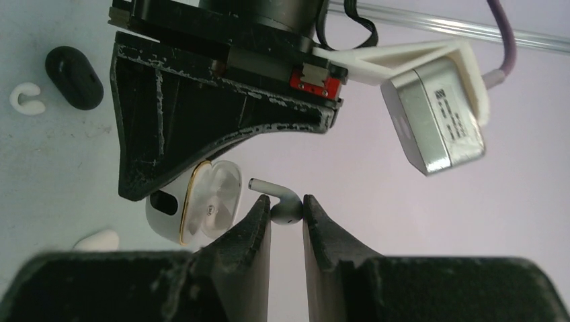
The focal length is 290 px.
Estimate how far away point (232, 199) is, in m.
0.179
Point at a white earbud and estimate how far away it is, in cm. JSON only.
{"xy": [288, 209], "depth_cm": 14.0}
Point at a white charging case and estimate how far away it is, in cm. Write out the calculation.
Position in the image: (193, 207)
Edge pixels: (155, 231), (241, 181)
Size in the image = sqrt((241 - 155)^2 + (231 - 181)^2) = 99 px
Real size ≈ 5.8 cm
Depth = focal length * real size / size in the image = 290 * 5.8 / 99 = 17.0 cm
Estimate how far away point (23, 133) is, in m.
0.259
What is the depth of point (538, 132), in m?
0.745
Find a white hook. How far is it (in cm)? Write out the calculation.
Position in the image: (32, 107)
Edge pixels: (21, 84), (31, 115)
Size in the image = sqrt((31 - 21)^2 + (115 - 84)^2) = 33 px
Real size ≈ 2.7 cm
Depth = focal length * real size / size in the image = 290 * 2.7 / 33 = 23.7 cm
